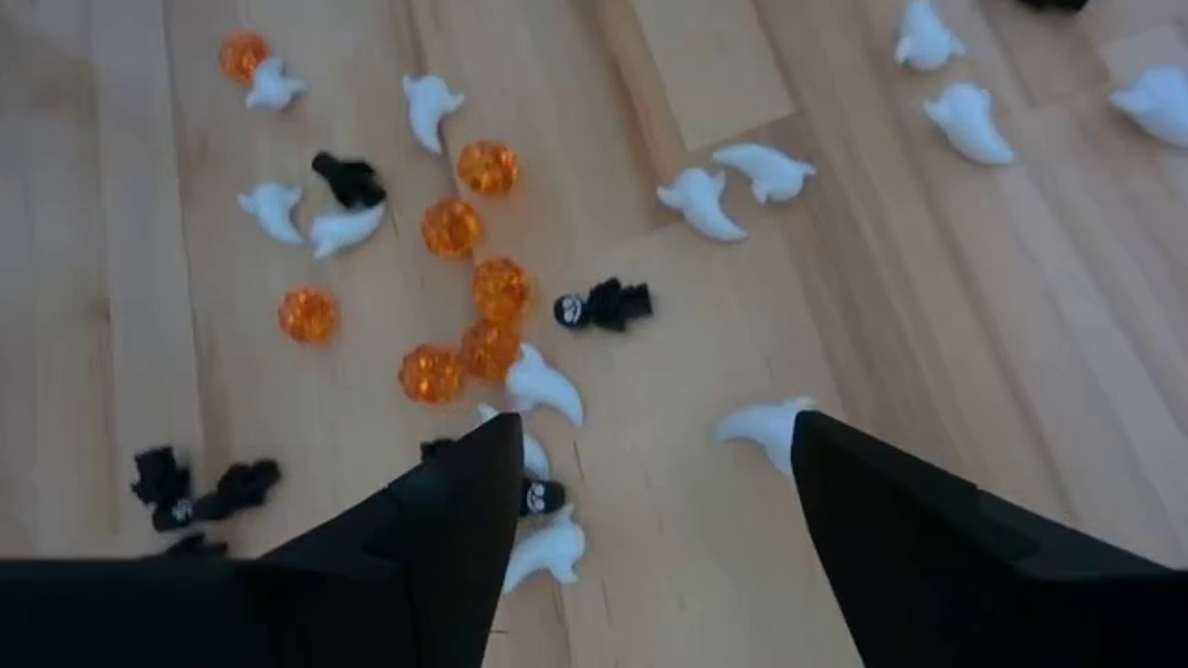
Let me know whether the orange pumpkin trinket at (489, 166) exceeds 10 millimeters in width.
yes
